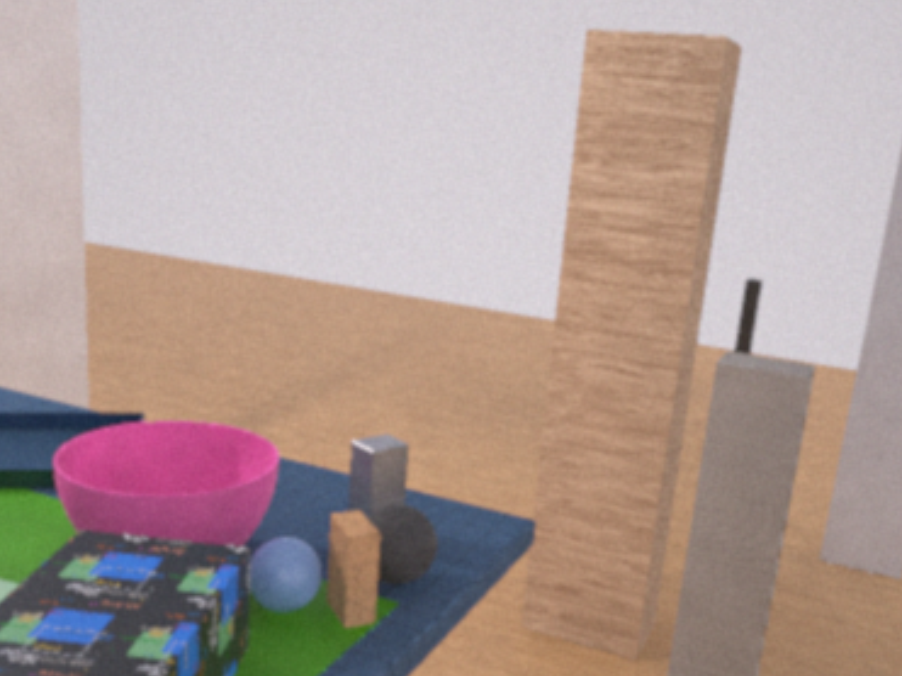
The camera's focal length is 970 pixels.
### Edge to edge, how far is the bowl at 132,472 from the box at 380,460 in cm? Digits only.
8

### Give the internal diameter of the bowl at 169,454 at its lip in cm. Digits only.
17

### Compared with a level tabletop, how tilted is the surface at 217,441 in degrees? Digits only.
83

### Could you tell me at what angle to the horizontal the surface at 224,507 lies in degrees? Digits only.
83

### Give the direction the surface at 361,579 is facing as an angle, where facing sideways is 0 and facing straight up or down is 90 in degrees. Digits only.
0

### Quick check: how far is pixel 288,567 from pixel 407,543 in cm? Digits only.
10

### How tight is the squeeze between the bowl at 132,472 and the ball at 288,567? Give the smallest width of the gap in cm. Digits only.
2

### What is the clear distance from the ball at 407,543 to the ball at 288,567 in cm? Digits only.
4

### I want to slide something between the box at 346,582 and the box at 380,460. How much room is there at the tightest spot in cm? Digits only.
10

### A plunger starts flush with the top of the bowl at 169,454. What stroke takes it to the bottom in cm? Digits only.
9

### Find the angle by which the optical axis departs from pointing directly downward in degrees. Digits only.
77

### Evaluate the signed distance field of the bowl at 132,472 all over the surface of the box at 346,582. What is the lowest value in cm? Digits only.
6

